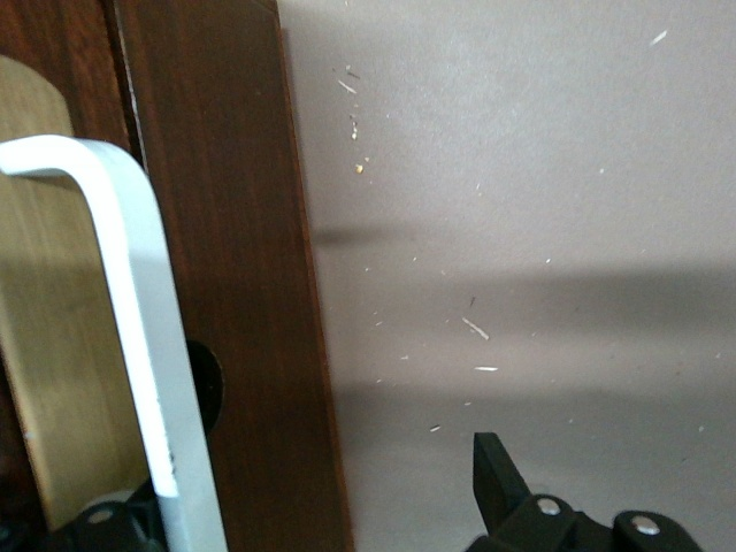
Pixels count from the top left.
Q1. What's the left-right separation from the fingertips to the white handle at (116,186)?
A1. 46 mm to the left

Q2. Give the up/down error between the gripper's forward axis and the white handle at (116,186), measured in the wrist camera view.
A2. 89 mm up

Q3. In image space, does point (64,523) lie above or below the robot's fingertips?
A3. below

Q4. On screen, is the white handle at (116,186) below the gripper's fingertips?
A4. no

